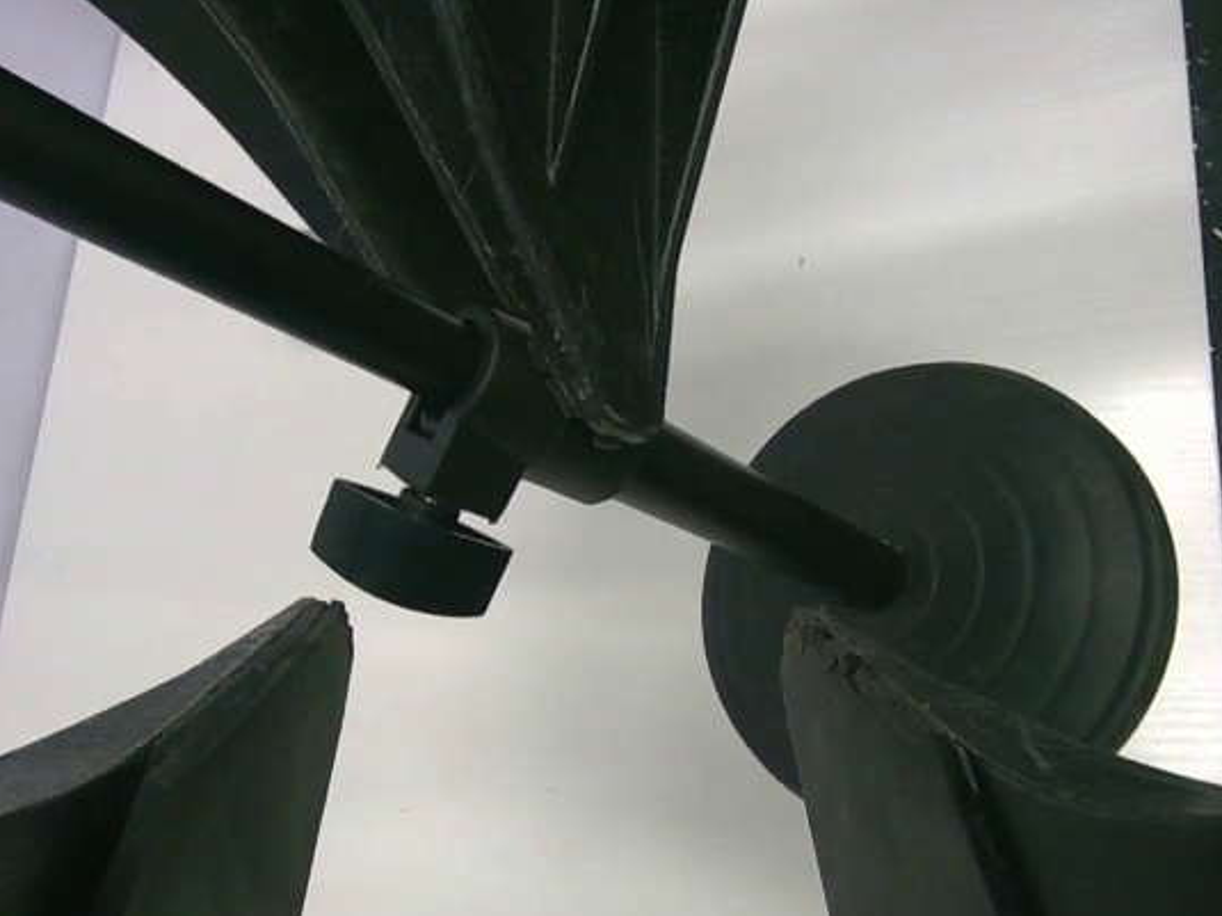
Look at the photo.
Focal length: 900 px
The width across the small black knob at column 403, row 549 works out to 1.5 cm.
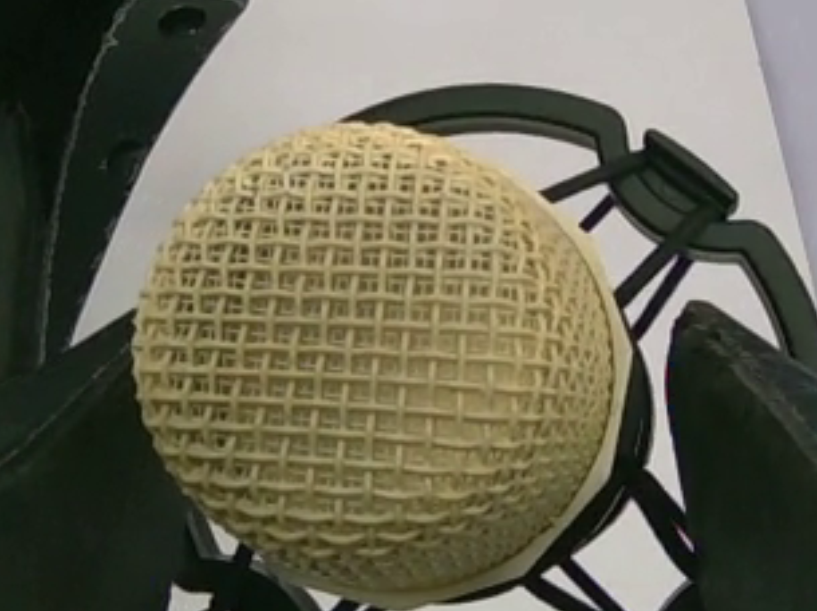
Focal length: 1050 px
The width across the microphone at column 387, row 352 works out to 5.0 cm.
